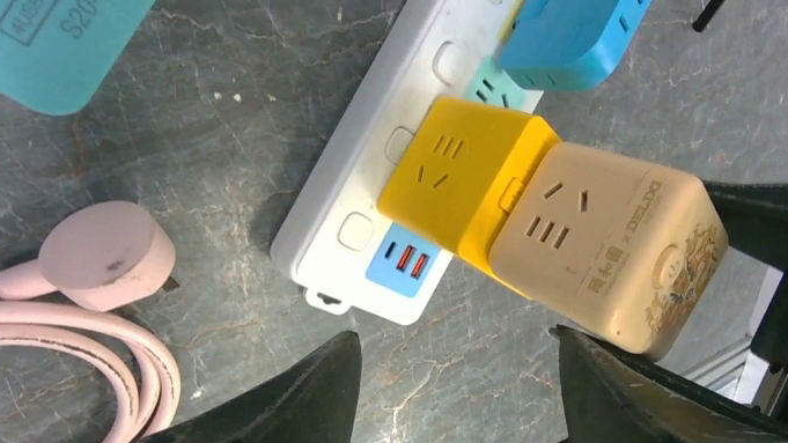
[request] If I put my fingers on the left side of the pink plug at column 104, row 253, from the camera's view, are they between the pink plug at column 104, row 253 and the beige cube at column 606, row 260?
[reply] No
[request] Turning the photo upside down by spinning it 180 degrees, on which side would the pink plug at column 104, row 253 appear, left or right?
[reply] Right
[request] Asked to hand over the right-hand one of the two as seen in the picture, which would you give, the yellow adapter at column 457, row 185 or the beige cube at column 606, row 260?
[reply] The beige cube
